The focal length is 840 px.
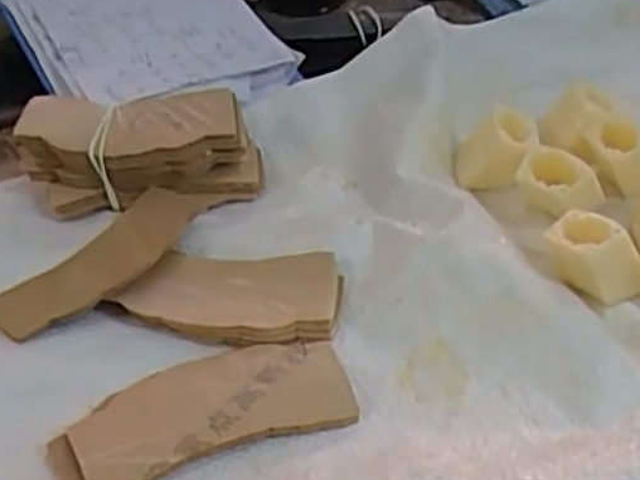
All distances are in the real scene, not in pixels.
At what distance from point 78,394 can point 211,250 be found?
3.96 inches

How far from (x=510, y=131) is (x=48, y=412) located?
10.72 inches

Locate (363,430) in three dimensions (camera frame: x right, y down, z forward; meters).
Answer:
(0.018, 0.078, 0.345)

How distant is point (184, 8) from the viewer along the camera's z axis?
570 millimetres

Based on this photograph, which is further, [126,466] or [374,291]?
[374,291]

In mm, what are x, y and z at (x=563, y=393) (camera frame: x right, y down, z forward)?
(100, 63, 343)

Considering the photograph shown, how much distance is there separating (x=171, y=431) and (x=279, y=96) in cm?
26.0

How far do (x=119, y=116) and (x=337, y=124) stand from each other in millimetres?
129

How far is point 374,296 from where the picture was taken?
396 mm

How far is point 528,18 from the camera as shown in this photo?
0.630 metres

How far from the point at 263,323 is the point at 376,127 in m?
0.163

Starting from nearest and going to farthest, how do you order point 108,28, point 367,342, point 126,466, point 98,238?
point 126,466 < point 367,342 < point 98,238 < point 108,28

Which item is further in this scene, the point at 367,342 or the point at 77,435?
the point at 367,342

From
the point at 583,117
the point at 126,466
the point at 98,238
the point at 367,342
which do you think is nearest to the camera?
the point at 126,466

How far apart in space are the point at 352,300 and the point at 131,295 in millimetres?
103

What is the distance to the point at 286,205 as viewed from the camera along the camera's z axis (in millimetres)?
462

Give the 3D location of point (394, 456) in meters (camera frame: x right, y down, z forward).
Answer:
(0.029, 0.083, 0.322)

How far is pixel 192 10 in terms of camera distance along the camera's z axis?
1.850 feet

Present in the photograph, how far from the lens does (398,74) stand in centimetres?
51.1

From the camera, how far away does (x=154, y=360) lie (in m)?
0.373

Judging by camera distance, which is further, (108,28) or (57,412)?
(108,28)

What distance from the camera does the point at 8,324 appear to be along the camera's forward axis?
0.385 m

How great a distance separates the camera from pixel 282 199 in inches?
18.38
